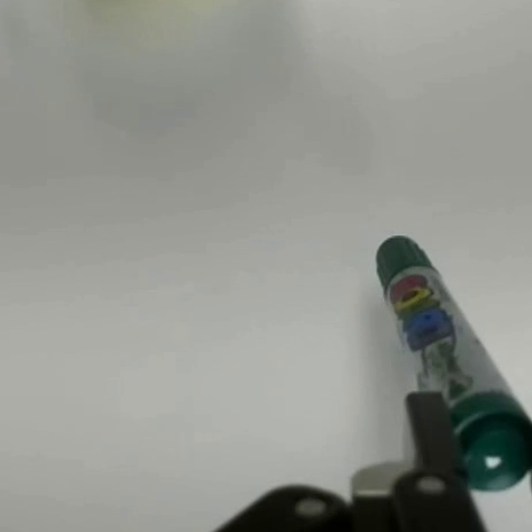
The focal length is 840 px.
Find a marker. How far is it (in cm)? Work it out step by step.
Pixel: (454, 339)
Endpoints: (418, 379), (483, 345)
Size in pixels = √((483 − 418)² + (379 − 345)²) = 73 px
True size ≈ 1.6 cm
Distance = focal length × true size ÷ size in pixels = 840 × 1.6 ÷ 73 = 18.4 cm
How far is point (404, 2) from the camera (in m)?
0.336
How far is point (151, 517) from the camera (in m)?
0.286
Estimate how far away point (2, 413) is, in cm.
30.6
